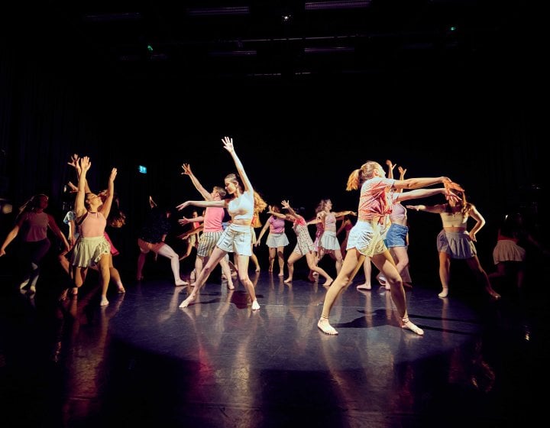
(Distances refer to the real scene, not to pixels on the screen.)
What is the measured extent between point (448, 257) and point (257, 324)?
11.9 feet

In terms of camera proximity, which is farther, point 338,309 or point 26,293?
point 26,293

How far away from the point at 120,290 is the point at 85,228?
5.08 ft

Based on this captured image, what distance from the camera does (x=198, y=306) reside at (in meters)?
4.46

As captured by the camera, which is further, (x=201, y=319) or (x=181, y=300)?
(x=181, y=300)

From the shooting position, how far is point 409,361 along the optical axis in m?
2.46

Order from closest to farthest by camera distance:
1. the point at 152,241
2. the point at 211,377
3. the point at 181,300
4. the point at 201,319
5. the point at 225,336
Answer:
the point at 211,377 < the point at 225,336 < the point at 201,319 < the point at 181,300 < the point at 152,241

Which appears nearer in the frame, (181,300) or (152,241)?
(181,300)

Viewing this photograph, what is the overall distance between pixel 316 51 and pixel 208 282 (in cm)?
636

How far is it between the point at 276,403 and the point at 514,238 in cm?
646

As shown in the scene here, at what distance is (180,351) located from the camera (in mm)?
2660

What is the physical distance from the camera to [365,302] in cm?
479

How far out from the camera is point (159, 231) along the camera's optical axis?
6145 millimetres

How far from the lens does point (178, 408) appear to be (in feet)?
5.75

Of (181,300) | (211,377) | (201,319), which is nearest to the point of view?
(211,377)

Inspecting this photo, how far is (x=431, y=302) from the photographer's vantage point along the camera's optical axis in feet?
15.6

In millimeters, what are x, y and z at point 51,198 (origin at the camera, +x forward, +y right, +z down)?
(6875, -5215, -366)

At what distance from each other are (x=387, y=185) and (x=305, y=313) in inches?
84.1

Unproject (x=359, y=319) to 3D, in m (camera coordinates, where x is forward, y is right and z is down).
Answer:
(3.79, 1.08, 1.35)

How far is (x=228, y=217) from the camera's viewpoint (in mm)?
9992

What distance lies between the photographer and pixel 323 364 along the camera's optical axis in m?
2.38

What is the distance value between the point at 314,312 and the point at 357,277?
4246mm

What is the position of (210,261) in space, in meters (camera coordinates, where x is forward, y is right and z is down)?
(4.14, -0.91, 0.67)
